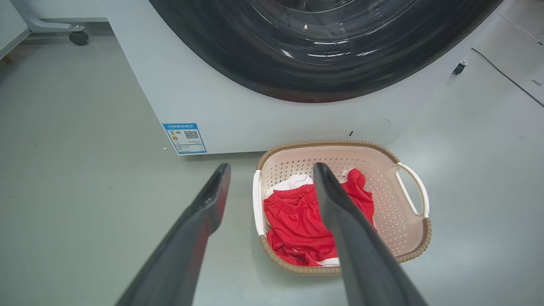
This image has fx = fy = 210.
A string stretched from the point at (x=127, y=90) to the point at (x=446, y=93) would measure 130 centimeters.
A string stretched from the point at (x=496, y=61) to the point at (x=479, y=282) would measure 134 centimeters.
A string stretched from the point at (x=130, y=80) to the point at (x=121, y=262) would measure 64 centimeters.
Measured from the camera, the point at (x=127, y=90) sits behind the point at (x=121, y=262) by 29 centimeters.
